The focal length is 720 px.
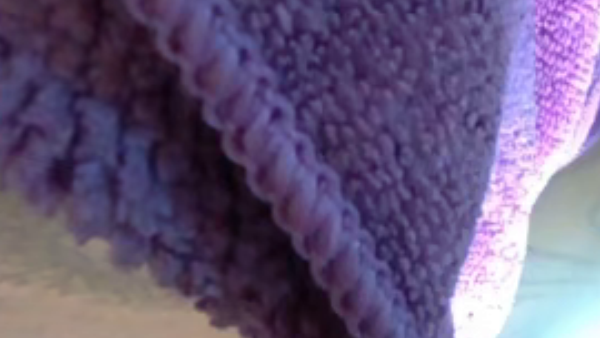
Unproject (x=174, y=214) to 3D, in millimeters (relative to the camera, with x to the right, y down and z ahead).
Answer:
(-13, 5, 83)

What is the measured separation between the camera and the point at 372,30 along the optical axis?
83mm

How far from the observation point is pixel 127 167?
78 mm

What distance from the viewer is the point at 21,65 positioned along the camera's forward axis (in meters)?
0.07

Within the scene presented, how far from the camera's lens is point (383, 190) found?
0.08 metres

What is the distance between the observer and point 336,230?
0.248ft

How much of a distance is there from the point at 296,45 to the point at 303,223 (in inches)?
0.73

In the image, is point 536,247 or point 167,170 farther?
point 536,247

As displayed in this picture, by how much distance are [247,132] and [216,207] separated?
0.050 ft

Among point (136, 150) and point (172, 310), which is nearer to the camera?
point (136, 150)

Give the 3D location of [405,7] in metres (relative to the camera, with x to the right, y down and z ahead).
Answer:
(0.013, -0.019, 0.085)

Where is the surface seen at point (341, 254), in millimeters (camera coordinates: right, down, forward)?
(4, 9, 76)

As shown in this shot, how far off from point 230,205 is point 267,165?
0.01 metres

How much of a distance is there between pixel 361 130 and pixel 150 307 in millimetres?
95

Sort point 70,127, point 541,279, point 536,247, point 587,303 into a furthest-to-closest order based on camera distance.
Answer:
1. point 587,303
2. point 541,279
3. point 536,247
4. point 70,127

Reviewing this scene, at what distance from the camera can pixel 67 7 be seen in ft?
0.23

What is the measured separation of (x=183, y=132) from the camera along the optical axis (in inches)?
3.19

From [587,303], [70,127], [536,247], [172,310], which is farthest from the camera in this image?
[587,303]

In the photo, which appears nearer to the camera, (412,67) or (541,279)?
(412,67)

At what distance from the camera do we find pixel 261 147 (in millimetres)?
73

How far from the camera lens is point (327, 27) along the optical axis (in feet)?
0.26

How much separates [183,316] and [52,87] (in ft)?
0.35
